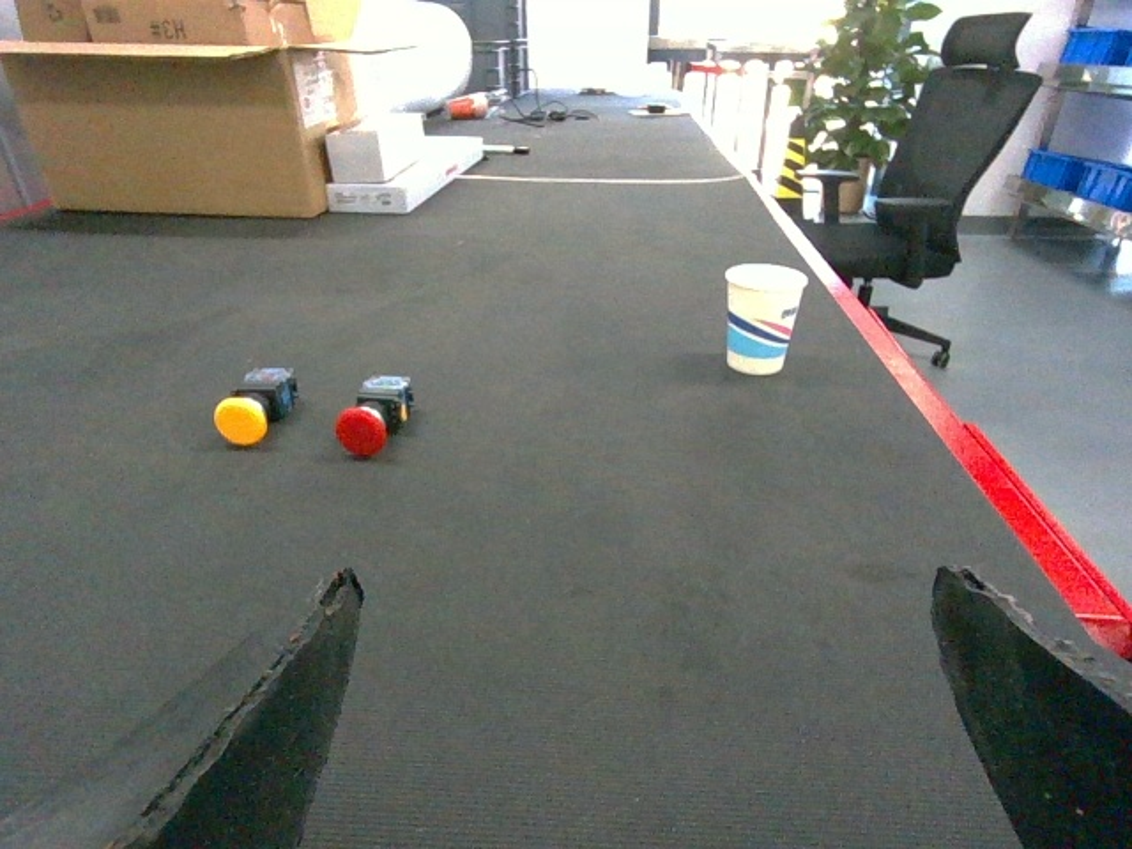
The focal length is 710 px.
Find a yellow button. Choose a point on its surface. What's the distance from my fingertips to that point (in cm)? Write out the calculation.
Where the fingertips would meet: pixel (641, 600), depth ~ 10.1 cm
Yellow button: pixel (241, 420), depth ~ 54.3 cm
Ahead = object depth - fingertip depth = 54.3 - 10.1 = 44.2 cm
Right of the fingertips ~ -26.7 cm
Down from the fingertips ~ -3.8 cm
Distance = sqrt(ahead**2 + right**2 + down**2) = sqrt(44.2**2 + (-26.7)**2 + (-3.8)**2) = 51.8 cm
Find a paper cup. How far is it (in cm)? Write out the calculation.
Pixel: (764, 292)
Edge pixels: (766, 264), (766, 374)
Apparent size = 374 - 264 = 110 px
True size ~ 10.4 cm
Depth = focal length * true size / apparent size = 710 * 10.4 / 110 = 67.1 cm
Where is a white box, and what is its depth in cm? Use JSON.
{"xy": [372, 151], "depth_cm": 116.4}
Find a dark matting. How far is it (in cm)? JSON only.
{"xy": [646, 565], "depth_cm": 44.3}
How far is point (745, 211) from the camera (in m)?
1.216
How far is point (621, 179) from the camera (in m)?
1.461
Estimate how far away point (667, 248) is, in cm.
103.5
